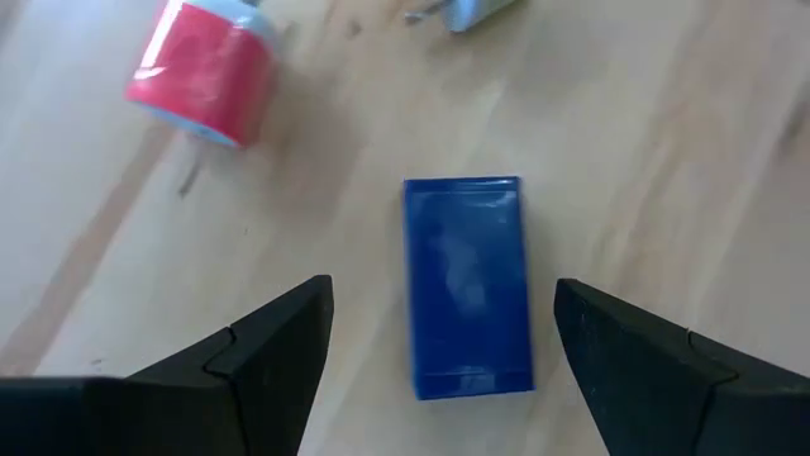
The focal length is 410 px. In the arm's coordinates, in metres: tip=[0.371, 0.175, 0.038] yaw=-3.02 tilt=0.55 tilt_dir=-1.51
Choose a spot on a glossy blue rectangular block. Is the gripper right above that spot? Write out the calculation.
Glossy blue rectangular block: at (471, 343)
Spot straight below the gripper: (443, 303)
Gap right in the picture ≈ 0.008 m
Gap up in the picture ≈ -0.011 m
Picture right, in the arm's axes = (cos(yaw), sin(yaw)) = (cos(-3.02), sin(-3.02)) = (-0.993, -0.121)
Picture up, in the arm's axes = (-sin(yaw), cos(yaw)) = (0.121, -0.993)
Move = gap right × picture right + gap up × picture up = 0.008 × (-0.993, -0.121) + (-0.011) × (0.121, -0.993) = (-0.009, 0.010) m
New position = tip + move = (0.371, 0.175) + (-0.009, 0.010) = (0.362, 0.185) m
Distance to move = √((-0.009)² + 0.010²) = 0.013 m
Lined up (within 0.02 m)? 0.013 < 0.02, so yes
